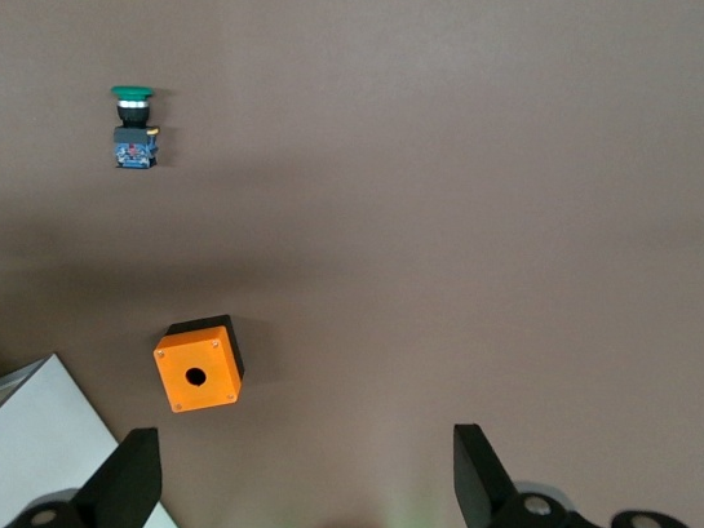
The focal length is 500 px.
I want the one farther from the camera, the green-capped switch near (132,125) or the surface at (368,282).
A: the green-capped switch near (132,125)
B: the surface at (368,282)
B
How far does the orange box near (198,381) lie from the point of view of this shot?
A: 26cm
B: 54cm
C: 77cm
D: 38cm
B
Which is at a greater distance from the camera, the surface at (273,511) or the surface at (293,220)?
A: the surface at (293,220)
B: the surface at (273,511)
B
Need the farther of the surface at (601,204) and the surface at (403,513) from the camera.
A: the surface at (403,513)
B: the surface at (601,204)
A
